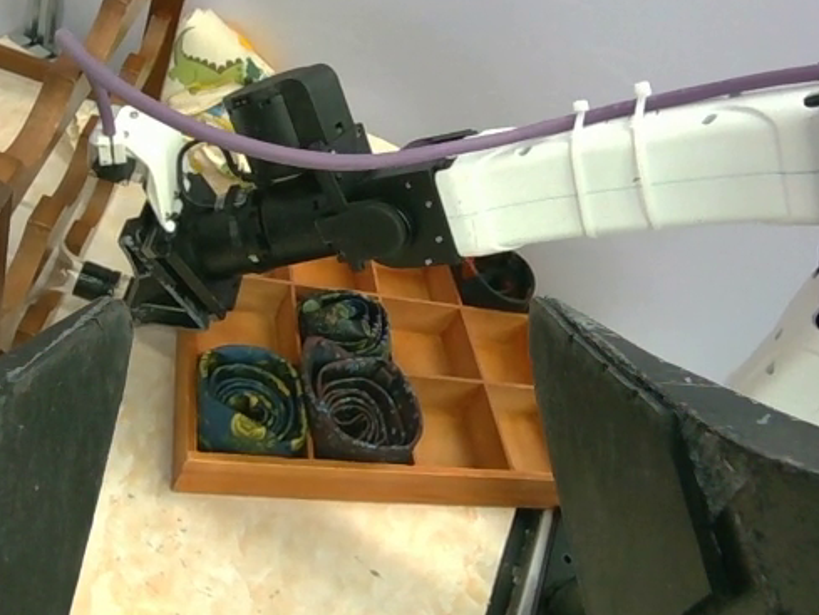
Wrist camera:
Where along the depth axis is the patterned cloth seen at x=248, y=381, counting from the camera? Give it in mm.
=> 535 millimeters.
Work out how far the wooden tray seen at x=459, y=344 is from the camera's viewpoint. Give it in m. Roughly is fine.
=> 0.66 meters.
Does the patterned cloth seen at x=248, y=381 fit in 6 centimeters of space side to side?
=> No.
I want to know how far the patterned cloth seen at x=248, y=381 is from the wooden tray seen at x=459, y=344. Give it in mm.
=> 220 millimeters.
